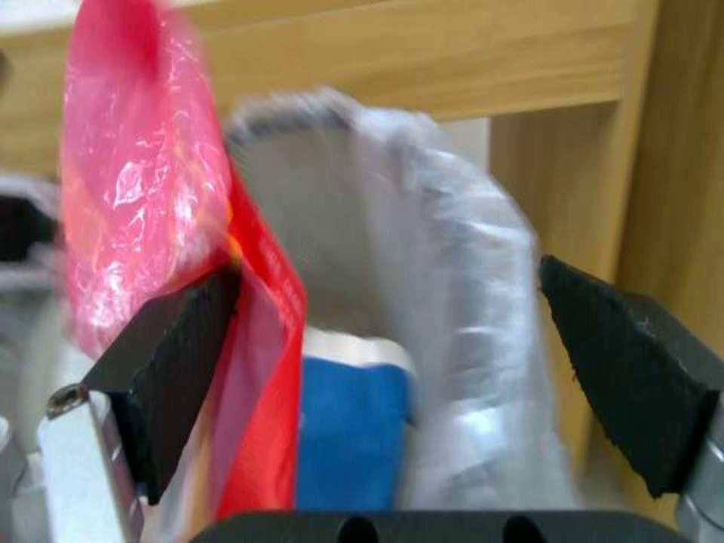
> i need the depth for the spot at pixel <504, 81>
Its depth is about 27.0 cm.
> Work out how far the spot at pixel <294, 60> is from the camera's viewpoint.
Roughly 26.9 cm.
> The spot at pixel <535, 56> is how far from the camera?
Roughly 26.5 cm from the viewpoint.
